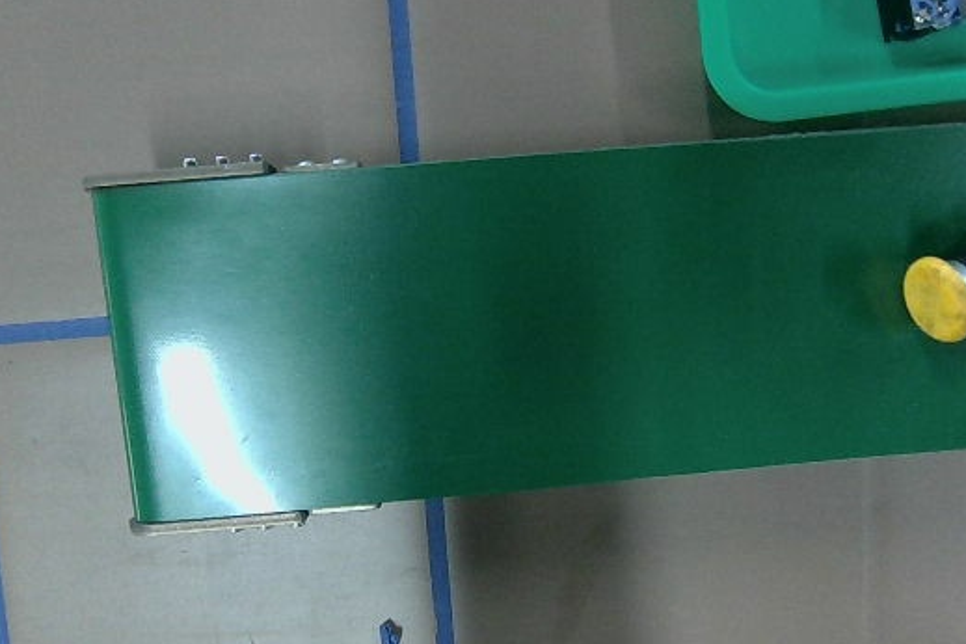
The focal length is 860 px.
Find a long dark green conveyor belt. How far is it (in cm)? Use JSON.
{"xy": [574, 319], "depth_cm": 38.3}
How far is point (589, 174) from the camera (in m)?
0.375
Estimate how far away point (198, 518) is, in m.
0.387
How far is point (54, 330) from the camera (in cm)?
44.6
